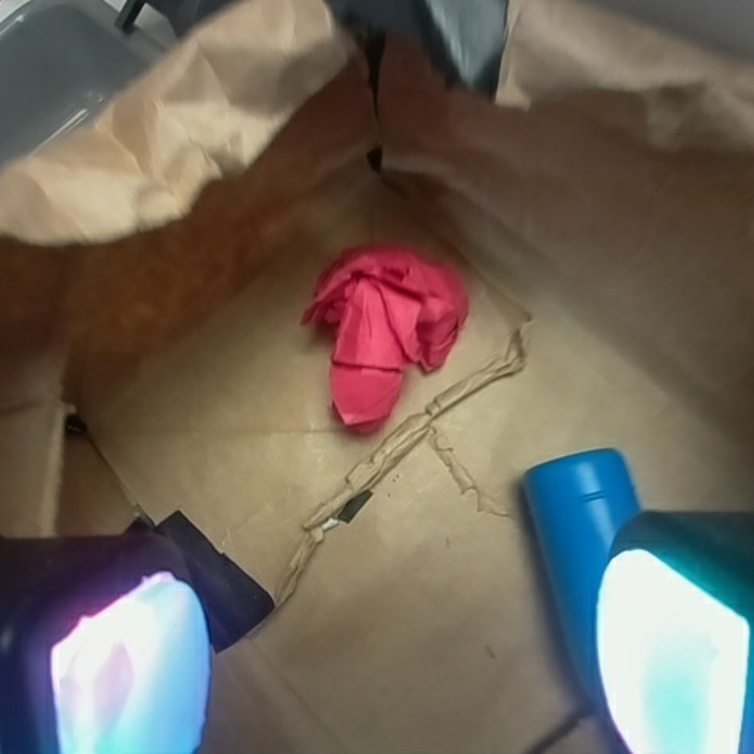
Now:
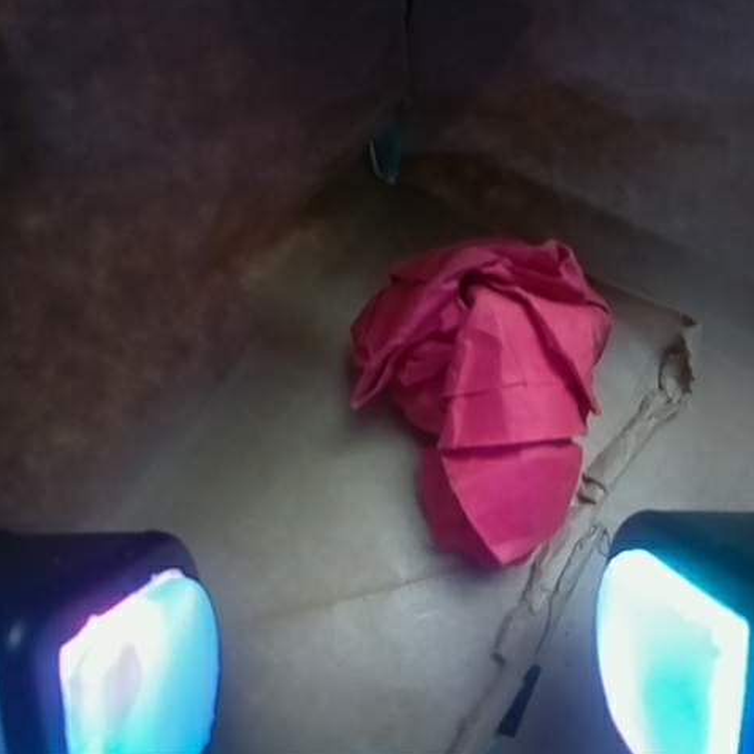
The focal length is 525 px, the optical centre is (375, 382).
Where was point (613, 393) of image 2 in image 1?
[476, 352]
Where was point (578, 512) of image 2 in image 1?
[420, 417]
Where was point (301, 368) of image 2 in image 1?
[287, 294]
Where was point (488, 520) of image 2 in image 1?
[342, 402]
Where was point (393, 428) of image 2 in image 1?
[331, 343]
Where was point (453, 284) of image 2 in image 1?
[348, 276]
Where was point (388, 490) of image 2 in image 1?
[318, 378]
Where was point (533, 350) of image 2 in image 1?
[381, 318]
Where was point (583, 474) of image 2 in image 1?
[436, 396]
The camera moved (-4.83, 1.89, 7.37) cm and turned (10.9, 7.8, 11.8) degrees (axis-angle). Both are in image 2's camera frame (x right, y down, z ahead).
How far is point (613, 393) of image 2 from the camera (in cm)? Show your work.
Match in image 1: (476, 352)
Lens distortion: small
Without the rotation = (476, 352) rotated by (-10.9, -7.8, -11.8) degrees = (406, 439)
Shift in x = 406 - 613 = -207 px
Pixels from centre = 406 - 375 = 31 px
Depth = (focal length * move right - pixels from centre * move ahead) / shift = (525 * (-4.83) - 31 * 7.37) / (-207) = (-2535.75 - 228.47) / (-207) = -2764.22 / (-207) = 13.4 cm
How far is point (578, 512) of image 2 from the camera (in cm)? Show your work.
Match in image 1: (420, 417)
Lens distortion: small
Without the rotation = (420, 417) rotated by (-10.9, -7.8, -11.8) degrees = (366, 516)
Shift in x = 366 - 578 = -212 px
Pixels from centre = 366 - 375 = -9 px
Depth = (focal length * move right - pixels from centre * move ahead) / shift = (525 * (-4.83) - (-9) * 7.37) / (-212) = (-2535.75 - (-66.33)) / (-212) = -2469.42 / (-212) = 11.6 cm
